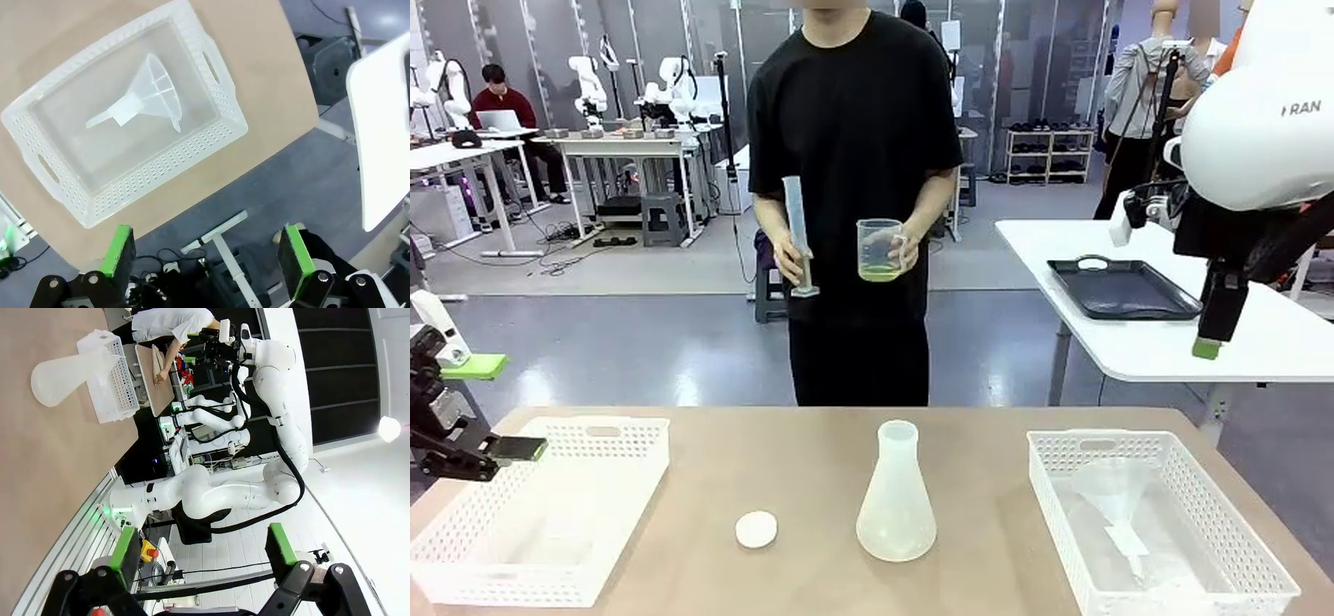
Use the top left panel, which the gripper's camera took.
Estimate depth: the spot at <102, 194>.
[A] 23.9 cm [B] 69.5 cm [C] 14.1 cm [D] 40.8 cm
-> [D]
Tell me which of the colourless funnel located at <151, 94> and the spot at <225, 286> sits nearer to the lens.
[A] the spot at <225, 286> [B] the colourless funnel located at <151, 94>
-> [B]
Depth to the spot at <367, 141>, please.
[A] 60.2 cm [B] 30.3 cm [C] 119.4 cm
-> [A]
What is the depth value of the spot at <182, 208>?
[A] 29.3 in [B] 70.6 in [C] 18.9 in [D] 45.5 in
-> [C]
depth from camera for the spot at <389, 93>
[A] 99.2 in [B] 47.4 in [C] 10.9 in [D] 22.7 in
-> [D]
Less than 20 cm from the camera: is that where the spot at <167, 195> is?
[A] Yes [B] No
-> [B]
